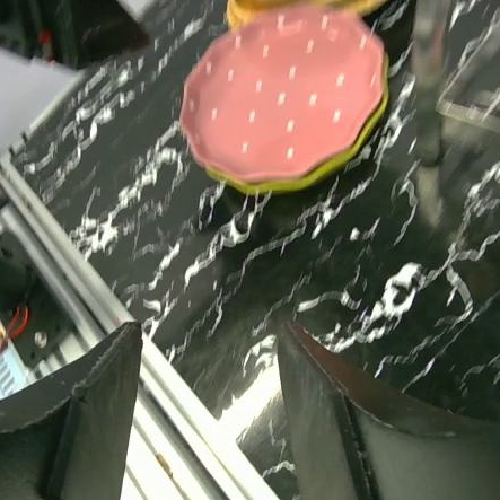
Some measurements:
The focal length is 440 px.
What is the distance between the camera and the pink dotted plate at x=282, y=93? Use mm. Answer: Maybe 430mm.
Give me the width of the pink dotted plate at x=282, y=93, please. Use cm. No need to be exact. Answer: Something like 19cm.
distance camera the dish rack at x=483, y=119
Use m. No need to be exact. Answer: Around 0.37m.
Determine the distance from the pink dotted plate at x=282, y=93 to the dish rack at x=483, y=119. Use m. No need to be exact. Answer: Around 0.18m.
